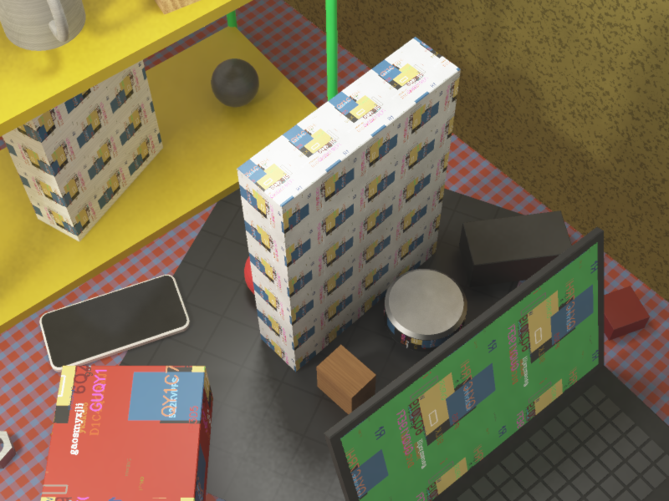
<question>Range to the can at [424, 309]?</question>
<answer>42.2 in</answer>
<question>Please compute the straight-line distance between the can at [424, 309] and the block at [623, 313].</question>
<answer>8.1 in</answer>
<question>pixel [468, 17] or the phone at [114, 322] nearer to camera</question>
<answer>the phone at [114, 322]</answer>
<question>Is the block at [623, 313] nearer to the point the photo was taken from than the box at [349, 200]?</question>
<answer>nope</answer>
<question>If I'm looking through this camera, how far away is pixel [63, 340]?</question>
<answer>42.7 in</answer>
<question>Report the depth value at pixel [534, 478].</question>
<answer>39.2 in</answer>
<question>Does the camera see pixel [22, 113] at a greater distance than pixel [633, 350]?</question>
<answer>nope</answer>
